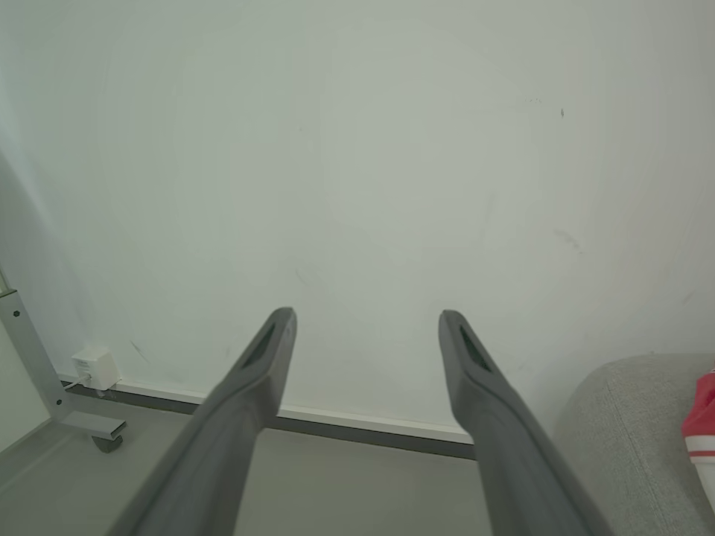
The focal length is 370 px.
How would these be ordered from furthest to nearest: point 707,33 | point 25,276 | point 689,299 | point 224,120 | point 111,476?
point 25,276 → point 111,476 → point 224,120 → point 689,299 → point 707,33

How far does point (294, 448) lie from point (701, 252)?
76.6cm

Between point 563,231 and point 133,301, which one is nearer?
point 563,231

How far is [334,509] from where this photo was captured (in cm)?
59.7

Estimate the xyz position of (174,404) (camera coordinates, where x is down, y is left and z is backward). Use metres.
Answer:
(0.336, 0.452, -0.874)

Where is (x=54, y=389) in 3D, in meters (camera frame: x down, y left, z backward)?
(0.267, 0.669, -0.777)

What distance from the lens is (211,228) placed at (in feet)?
2.21

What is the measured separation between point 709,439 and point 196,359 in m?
0.85

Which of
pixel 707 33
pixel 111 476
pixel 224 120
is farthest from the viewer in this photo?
pixel 111 476

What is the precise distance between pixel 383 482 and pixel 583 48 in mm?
722

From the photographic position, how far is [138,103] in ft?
2.10

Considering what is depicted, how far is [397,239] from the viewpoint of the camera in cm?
56.9

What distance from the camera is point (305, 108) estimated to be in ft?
1.80

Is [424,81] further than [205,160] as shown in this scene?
No

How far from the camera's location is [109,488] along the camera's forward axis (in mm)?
685

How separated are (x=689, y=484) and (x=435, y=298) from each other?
383mm

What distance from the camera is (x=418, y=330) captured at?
0.61 meters

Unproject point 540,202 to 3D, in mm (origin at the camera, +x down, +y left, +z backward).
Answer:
(-89, -246, -487)

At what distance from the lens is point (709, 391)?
247 mm

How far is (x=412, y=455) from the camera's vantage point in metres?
0.69

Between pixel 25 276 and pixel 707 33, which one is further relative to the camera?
pixel 25 276

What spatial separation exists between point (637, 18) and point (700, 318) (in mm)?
387

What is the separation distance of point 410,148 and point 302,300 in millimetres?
320
